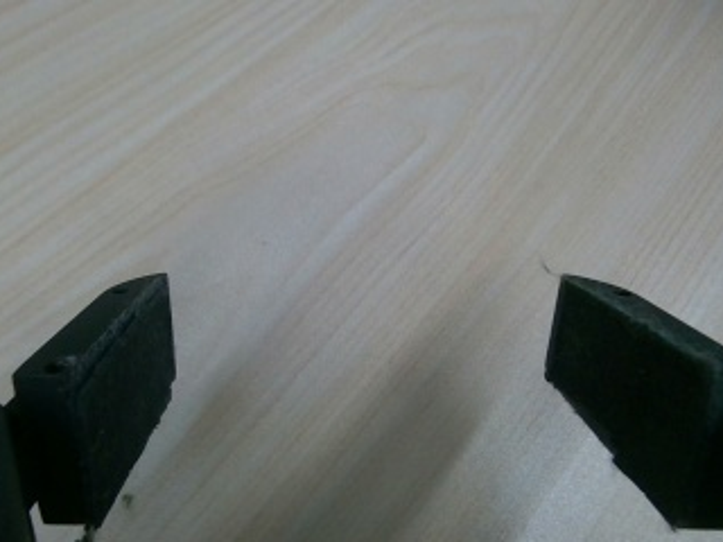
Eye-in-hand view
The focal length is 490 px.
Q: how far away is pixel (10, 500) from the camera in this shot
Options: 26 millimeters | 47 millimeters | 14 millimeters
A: 47 millimeters
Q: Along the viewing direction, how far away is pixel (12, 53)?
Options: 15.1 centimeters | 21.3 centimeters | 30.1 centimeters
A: 15.1 centimeters
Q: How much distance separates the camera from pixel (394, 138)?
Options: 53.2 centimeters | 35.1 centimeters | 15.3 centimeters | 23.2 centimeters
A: 15.3 centimeters
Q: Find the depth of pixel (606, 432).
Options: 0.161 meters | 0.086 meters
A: 0.086 meters
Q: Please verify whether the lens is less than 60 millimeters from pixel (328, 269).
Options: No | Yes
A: No
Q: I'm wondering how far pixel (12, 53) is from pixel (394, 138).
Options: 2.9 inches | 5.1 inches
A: 5.1 inches
